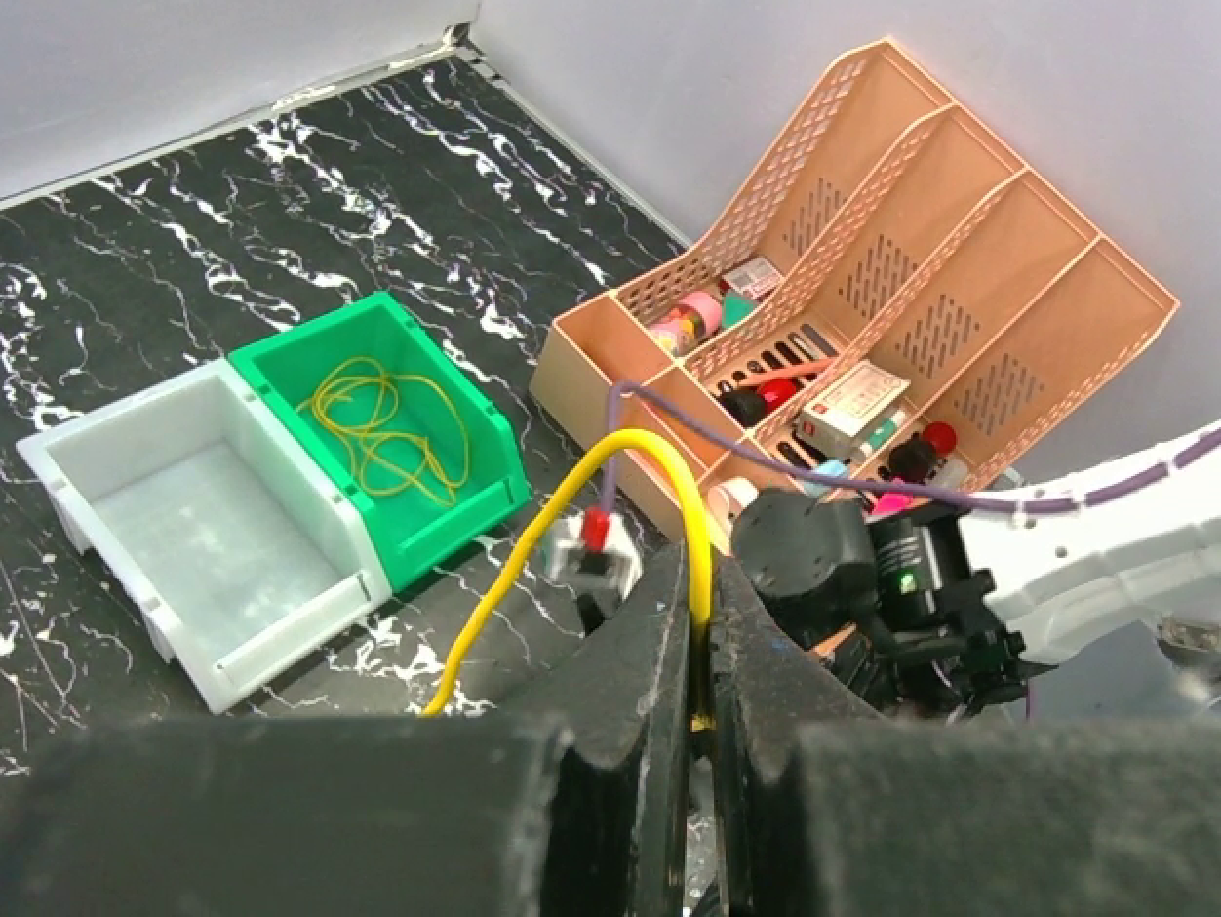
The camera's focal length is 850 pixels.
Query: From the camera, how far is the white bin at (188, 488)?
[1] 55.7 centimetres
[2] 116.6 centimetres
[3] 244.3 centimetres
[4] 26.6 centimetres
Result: 1
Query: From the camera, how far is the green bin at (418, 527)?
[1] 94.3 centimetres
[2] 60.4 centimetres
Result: 2
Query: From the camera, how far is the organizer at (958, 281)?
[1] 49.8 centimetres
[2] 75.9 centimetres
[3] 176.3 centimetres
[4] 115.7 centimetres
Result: 2
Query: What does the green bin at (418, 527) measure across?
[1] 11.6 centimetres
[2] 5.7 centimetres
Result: 1
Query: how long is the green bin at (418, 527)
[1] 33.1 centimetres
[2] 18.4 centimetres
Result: 2
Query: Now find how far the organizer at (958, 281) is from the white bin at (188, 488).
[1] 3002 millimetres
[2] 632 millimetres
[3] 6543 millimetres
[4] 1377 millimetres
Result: 2
